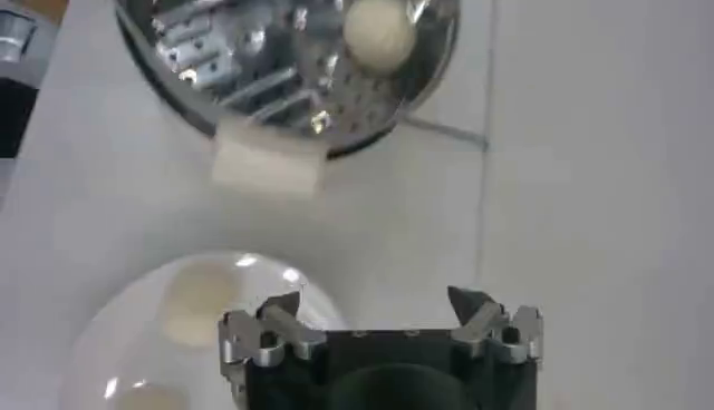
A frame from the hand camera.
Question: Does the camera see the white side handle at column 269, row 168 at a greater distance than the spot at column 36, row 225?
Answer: no

